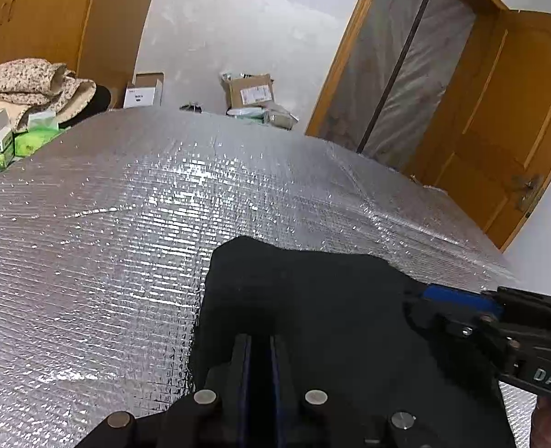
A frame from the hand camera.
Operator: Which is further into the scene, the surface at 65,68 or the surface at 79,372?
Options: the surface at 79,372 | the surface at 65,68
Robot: the surface at 65,68
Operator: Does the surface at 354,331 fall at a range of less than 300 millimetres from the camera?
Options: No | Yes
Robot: Yes
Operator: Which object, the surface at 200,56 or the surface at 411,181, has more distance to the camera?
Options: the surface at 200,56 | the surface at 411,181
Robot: the surface at 200,56
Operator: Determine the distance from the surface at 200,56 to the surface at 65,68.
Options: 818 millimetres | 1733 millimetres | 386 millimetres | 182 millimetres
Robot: 818 millimetres
